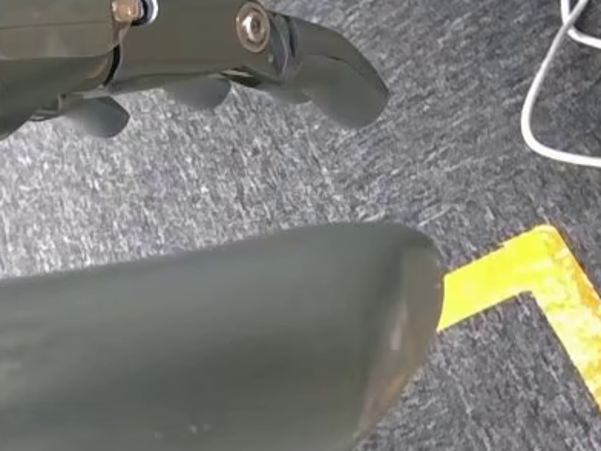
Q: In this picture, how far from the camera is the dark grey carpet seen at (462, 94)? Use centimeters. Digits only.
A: 62.3
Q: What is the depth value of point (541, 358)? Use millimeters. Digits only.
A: 534
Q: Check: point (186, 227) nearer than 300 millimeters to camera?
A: no
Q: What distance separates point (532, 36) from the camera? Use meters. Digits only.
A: 0.614
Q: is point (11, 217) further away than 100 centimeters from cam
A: no
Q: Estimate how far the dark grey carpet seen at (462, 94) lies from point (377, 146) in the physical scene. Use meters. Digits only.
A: 0.084
